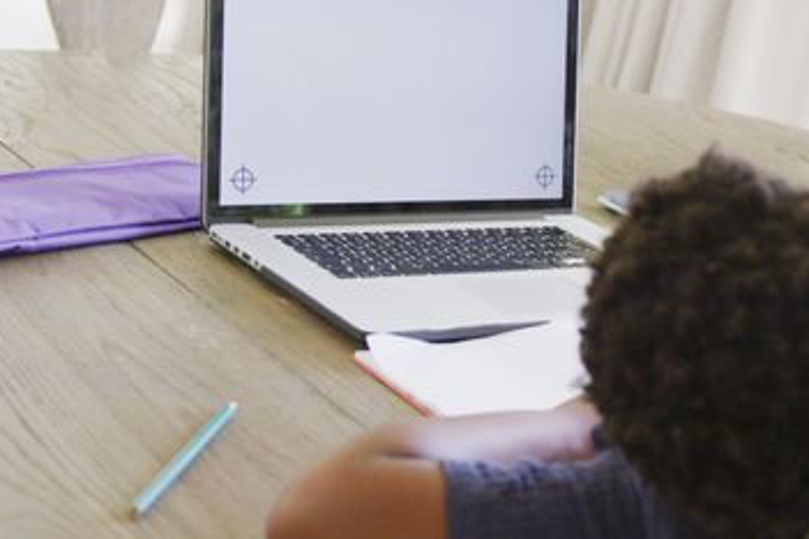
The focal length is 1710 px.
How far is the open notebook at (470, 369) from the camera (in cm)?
105.8
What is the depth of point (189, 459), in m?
0.870
